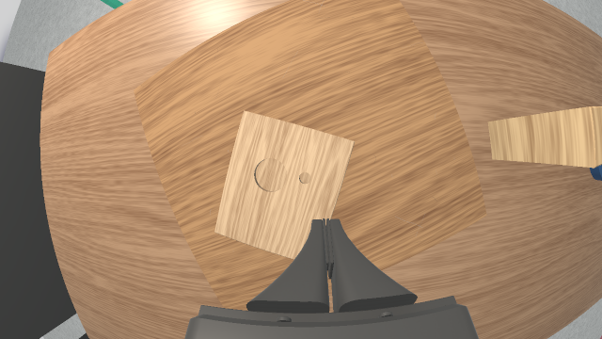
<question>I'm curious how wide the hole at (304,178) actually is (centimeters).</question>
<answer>0.8 cm</answer>
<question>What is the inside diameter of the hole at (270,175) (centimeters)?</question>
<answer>2.5 cm</answer>
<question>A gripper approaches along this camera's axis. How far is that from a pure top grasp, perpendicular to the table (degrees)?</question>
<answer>6°</answer>
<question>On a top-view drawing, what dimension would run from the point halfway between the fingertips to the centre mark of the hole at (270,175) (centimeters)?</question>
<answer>4.5 cm</answer>
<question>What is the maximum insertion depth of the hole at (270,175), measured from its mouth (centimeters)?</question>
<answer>0.4 cm</answer>
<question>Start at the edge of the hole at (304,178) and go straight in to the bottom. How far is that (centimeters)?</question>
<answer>0.5 cm</answer>
